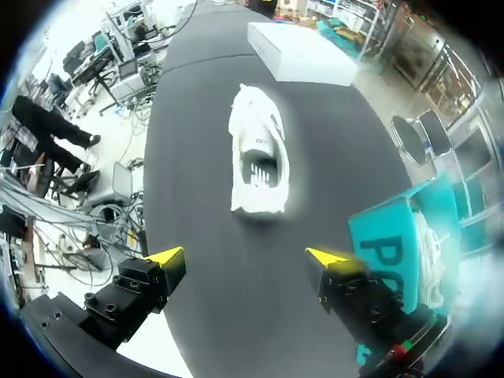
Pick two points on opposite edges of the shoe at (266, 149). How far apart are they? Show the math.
Physical span ~ 7.9 cm
Endpoints: (232, 151), (285, 149)
Apparent span = sqrt((285 - 232)**2 + (151 - 149)**2) = 53 px
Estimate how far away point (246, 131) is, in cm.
25.2
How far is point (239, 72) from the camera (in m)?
0.421
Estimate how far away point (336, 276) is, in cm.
6.5
